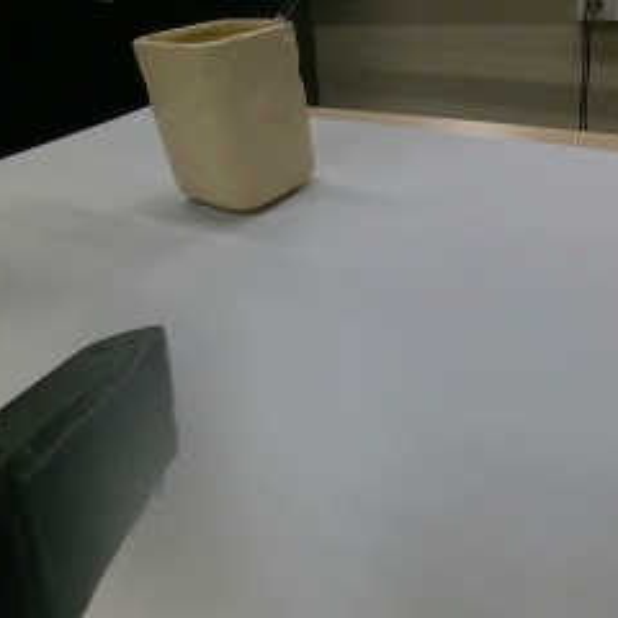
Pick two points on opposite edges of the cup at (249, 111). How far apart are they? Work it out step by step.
Physical size ≈ 9.6 cm
Edge pixels: (161, 129), (305, 101)
Size in pixels = sqrt((305 - 161)^2 + (129 - 101)^2) = 147 px
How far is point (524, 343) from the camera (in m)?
0.241
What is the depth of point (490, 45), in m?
1.453
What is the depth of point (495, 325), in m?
0.253
